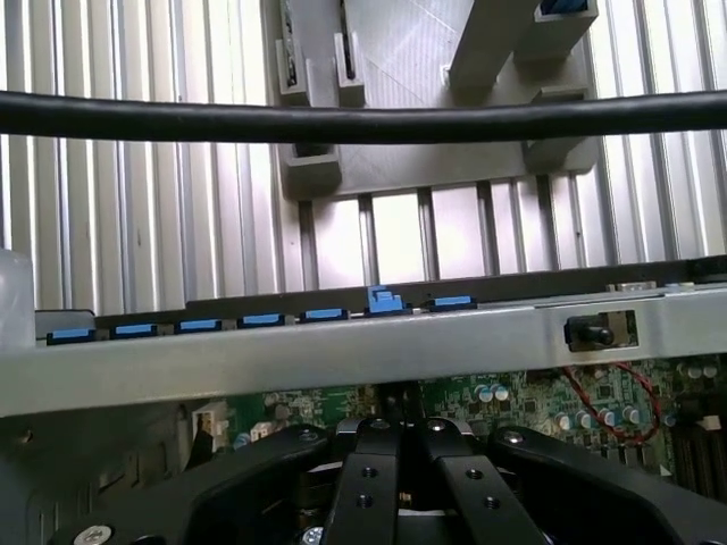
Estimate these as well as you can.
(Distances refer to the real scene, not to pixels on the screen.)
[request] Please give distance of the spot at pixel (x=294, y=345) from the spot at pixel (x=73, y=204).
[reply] 25.3 cm.
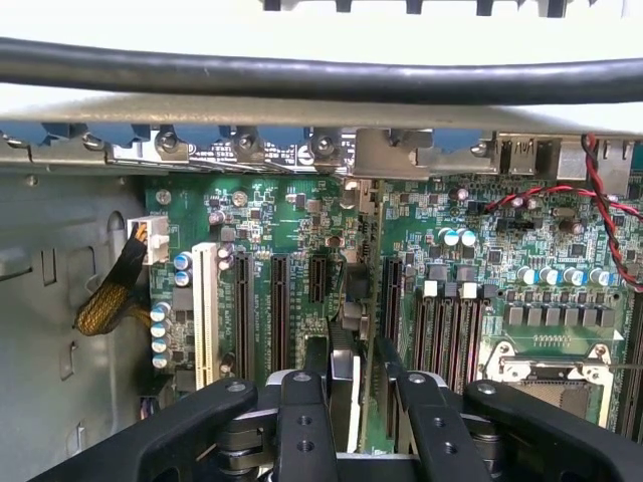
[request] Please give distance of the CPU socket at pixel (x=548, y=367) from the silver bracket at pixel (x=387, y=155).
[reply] 18.9 cm.
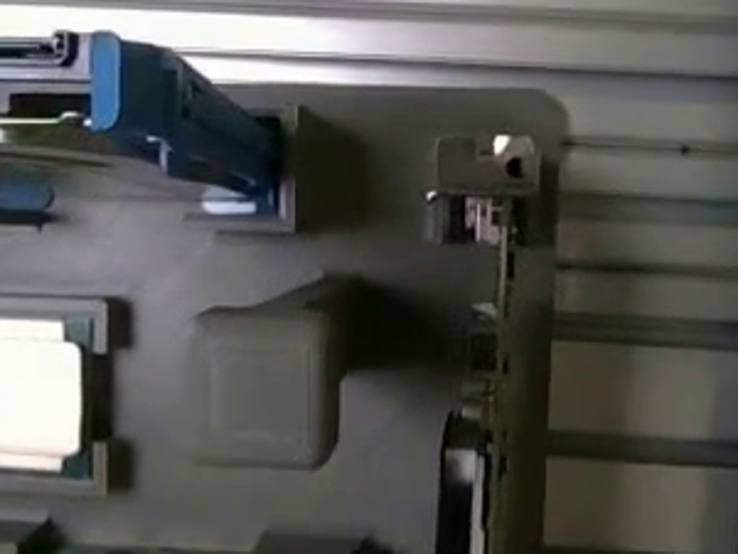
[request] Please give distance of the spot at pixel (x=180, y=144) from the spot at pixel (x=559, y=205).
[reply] 16.3 cm.
